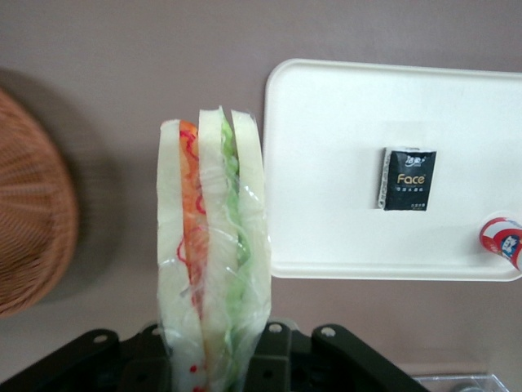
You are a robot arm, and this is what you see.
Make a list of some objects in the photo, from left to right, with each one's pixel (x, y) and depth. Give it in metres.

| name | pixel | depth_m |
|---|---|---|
| brown wicker basket | [39, 209] | 0.370 |
| white tray | [328, 126] | 0.370 |
| black tissue packet | [408, 173] | 0.363 |
| red and white cup | [501, 236] | 0.392 |

